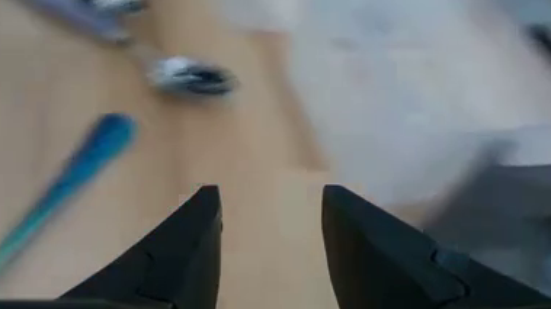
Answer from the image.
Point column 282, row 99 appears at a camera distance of 30 centimetres.
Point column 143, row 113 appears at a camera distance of 25 centimetres.
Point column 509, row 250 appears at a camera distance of 29 centimetres.
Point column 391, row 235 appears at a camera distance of 8 centimetres.
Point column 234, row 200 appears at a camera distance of 24 centimetres.
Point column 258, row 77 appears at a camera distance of 30 centimetres.
